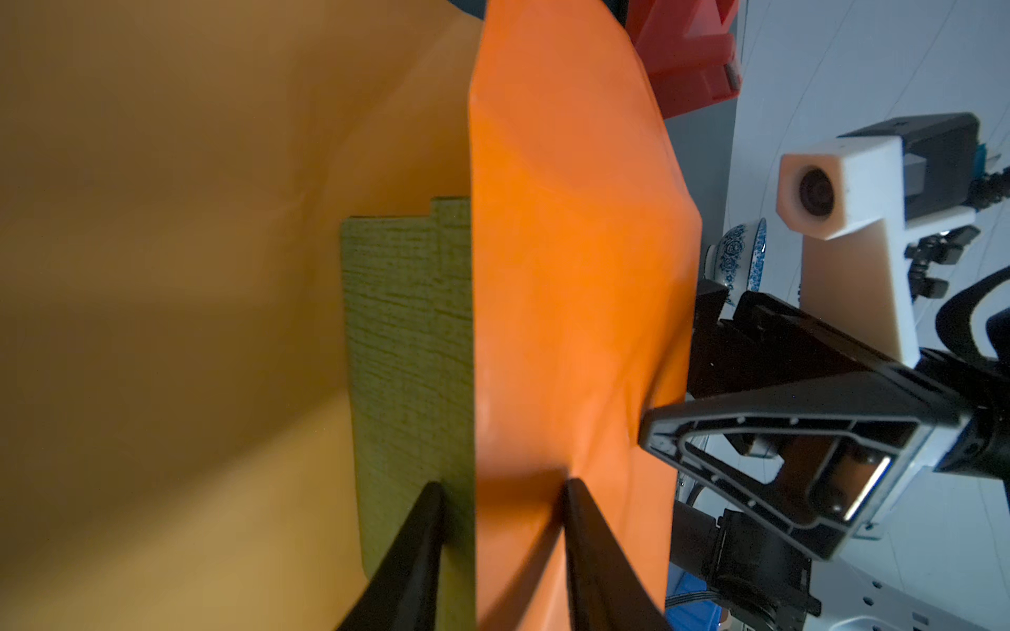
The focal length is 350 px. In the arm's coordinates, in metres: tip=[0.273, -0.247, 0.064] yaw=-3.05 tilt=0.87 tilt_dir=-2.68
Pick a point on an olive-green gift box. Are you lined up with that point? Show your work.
Olive-green gift box: at (409, 338)
Where the gripper would land if lowered straight down: (496, 507)
Gap right in the image ≈ -0.011 m
Gap up in the image ≈ 0.042 m
Image right, in the arm's axes = (cos(yaw), sin(yaw)) = (cos(-3.05), sin(-3.05)) = (-0.996, -0.091)
Image up, in the arm's axes = (-sin(yaw), cos(yaw)) = (0.091, -0.996)
Move = gap right * image right + gap up * image up = -0.011 * (-0.996, -0.091) + 0.042 * (0.091, -0.996) = (0.015, -0.041) m
Goal = tip + move = (0.273, -0.247) + (0.015, -0.041) = (0.288, -0.288) m
Length of the move = sqrt(0.015^2 + (-0.041)^2) = 0.044 m
Lined up (within 0.02 m)? 0.044 >= 0.02, so no
